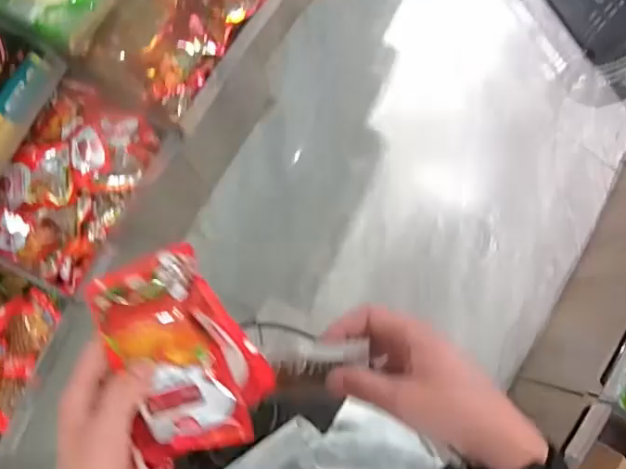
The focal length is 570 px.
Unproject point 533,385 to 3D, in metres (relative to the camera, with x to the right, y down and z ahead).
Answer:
(0.559, 0.355, 1.323)

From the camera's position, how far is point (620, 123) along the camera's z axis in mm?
1546

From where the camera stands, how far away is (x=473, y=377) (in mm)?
369

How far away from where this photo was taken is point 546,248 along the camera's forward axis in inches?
58.85

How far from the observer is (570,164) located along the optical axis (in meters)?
1.516

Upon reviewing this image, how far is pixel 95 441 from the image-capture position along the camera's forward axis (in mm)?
303

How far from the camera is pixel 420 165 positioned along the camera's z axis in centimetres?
148.3

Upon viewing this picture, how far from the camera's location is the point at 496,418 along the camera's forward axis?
0.356 meters

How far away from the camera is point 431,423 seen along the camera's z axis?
1.178 feet

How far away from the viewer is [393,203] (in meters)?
1.454

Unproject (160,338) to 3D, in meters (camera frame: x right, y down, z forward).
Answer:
(-0.092, 0.061, 0.335)
